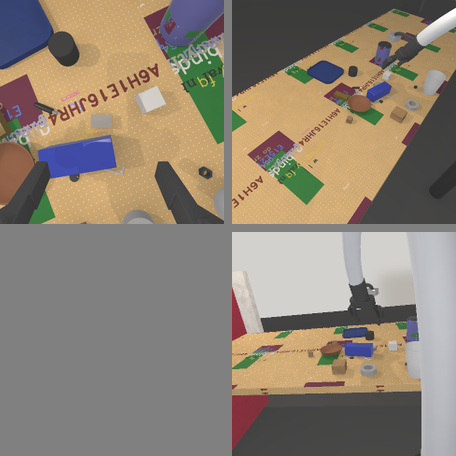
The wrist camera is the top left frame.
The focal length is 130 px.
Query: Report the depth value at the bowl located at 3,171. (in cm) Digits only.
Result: 22.5
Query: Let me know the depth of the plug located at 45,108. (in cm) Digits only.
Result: 22.9
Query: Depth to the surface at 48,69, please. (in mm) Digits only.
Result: 247
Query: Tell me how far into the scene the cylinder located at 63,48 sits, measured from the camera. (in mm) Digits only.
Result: 210
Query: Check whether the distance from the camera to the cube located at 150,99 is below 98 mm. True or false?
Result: false
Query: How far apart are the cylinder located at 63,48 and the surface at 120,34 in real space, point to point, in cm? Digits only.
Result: 11.8
